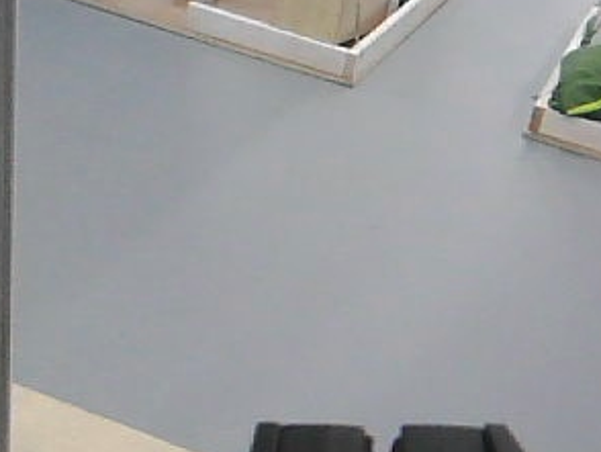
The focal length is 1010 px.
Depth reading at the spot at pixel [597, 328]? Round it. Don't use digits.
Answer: One hundred eighty-nine centimetres.
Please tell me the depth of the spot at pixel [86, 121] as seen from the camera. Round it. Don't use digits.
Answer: Two hundred thirty-two centimetres.
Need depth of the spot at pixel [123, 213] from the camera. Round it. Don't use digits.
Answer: Two hundred one centimetres.
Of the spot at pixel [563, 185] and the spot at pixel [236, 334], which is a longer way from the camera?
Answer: The spot at pixel [563, 185].
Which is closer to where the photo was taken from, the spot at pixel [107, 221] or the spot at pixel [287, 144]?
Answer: The spot at pixel [107, 221].
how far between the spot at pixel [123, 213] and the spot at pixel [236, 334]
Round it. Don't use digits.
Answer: Forty-one centimetres.
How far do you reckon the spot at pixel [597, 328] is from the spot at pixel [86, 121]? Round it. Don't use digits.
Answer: One hundred twenty centimetres.
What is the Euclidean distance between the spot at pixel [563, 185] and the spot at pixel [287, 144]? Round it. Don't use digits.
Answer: Sixty-six centimetres.
